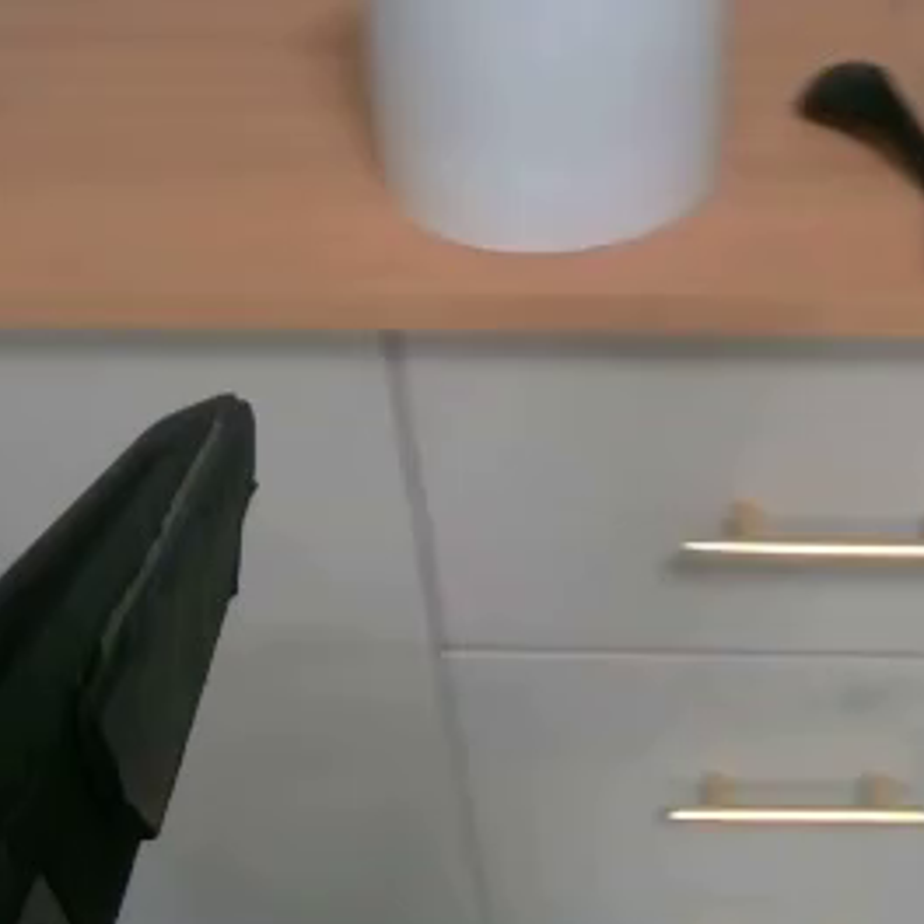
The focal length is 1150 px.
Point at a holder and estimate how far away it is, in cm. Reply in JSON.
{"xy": [537, 29], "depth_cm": 35.7}
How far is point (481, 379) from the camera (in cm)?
43.5
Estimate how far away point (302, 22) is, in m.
0.570
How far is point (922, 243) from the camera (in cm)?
42.4
